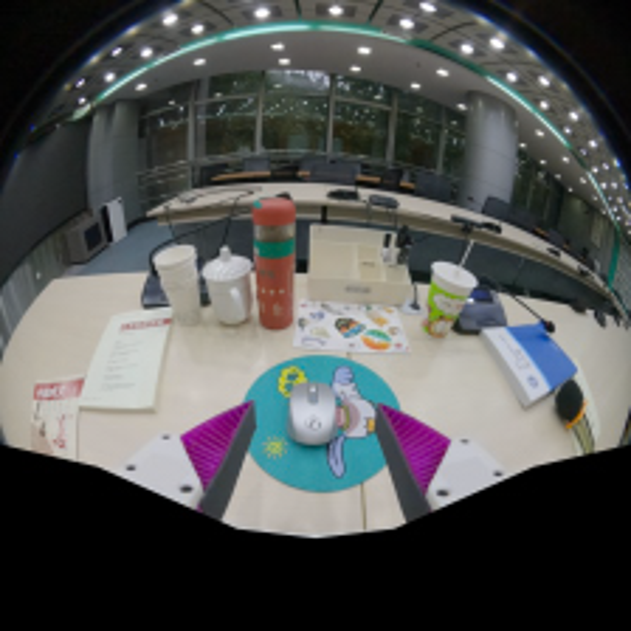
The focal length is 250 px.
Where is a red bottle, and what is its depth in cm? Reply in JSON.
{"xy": [274, 218], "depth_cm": 33.2}
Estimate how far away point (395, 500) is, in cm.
21.4
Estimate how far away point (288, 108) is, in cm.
343.9
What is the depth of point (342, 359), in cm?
39.6
